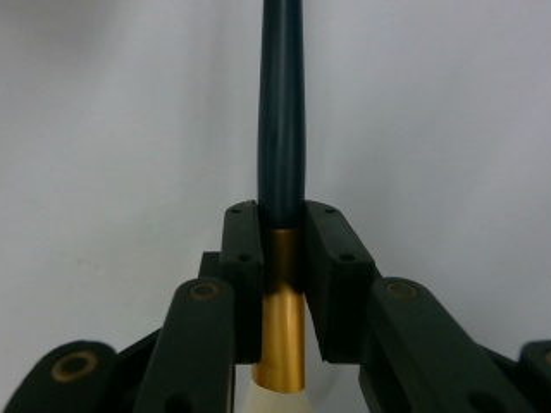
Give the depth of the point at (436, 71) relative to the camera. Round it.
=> It's 0.13 m away.
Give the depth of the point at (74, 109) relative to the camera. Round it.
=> It's 0.12 m away.
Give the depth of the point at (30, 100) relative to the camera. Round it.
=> It's 0.12 m away.
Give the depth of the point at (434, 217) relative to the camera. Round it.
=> It's 0.14 m away.
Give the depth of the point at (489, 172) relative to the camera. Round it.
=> It's 0.14 m away.
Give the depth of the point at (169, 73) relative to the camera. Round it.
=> It's 0.12 m away.
